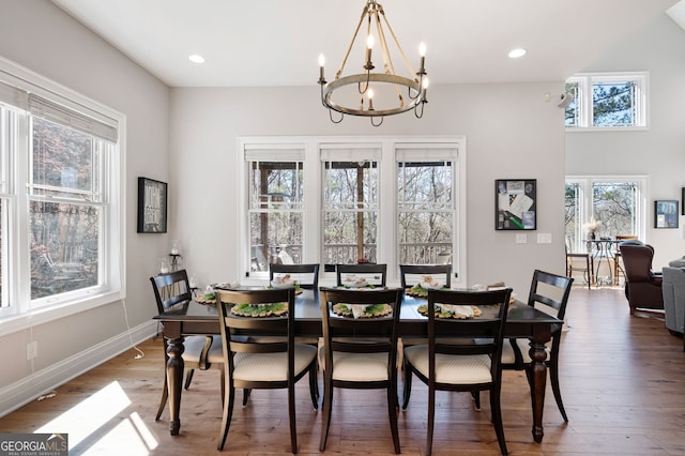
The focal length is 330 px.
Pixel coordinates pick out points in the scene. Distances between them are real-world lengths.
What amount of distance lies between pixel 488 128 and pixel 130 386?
4.46 meters

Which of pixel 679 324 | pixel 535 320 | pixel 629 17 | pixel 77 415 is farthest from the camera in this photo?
pixel 679 324

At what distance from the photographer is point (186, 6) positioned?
8.53 feet

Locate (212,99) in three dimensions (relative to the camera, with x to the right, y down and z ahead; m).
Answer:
(-1.62, -1.61, 4.10)

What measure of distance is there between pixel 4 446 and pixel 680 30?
11985 mm

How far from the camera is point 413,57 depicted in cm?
339

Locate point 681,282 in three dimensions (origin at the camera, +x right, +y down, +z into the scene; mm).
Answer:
(3785, 604, 3676)

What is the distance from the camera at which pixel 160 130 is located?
3943 millimetres

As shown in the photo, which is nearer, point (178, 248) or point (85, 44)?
point (85, 44)

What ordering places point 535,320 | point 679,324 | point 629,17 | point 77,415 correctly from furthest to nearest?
1. point 679,324
2. point 629,17
3. point 77,415
4. point 535,320

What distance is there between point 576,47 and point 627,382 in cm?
308

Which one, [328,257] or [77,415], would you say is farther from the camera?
[328,257]

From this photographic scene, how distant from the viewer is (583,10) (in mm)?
2654

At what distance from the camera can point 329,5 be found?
8.41ft

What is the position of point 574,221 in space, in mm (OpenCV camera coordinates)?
(5264, -158, 7473)

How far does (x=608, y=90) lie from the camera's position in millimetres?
7426

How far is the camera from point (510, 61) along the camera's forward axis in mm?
3492

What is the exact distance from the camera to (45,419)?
2160 millimetres

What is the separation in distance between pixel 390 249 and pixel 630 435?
8.40ft

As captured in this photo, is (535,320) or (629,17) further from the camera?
(629,17)

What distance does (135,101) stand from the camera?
353 centimetres

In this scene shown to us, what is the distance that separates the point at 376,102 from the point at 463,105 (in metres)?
1.07

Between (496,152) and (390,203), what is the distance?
1.42 metres
